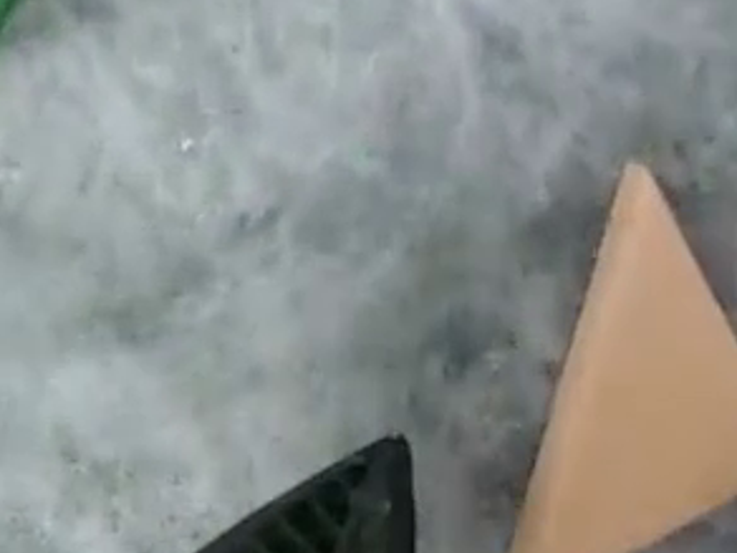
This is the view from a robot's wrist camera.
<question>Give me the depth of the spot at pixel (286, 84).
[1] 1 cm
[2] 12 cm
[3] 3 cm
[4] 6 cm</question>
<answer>2</answer>
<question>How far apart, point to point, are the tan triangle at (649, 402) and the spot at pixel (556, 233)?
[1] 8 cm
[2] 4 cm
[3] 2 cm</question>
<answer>3</answer>
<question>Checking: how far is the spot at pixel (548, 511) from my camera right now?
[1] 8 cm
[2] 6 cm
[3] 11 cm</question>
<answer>3</answer>
